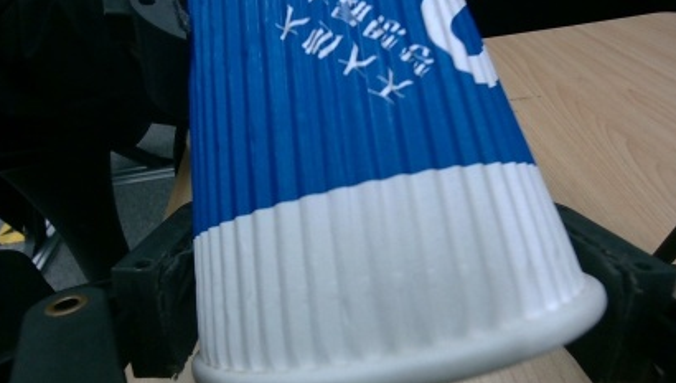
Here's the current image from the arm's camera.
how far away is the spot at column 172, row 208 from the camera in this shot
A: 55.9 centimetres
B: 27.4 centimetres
B
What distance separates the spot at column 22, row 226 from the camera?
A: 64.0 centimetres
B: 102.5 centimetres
B
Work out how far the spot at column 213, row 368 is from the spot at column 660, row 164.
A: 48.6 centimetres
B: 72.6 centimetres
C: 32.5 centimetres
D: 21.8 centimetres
C
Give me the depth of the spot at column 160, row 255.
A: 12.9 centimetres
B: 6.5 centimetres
B
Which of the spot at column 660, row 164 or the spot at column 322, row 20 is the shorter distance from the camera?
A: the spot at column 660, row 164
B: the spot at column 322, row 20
B
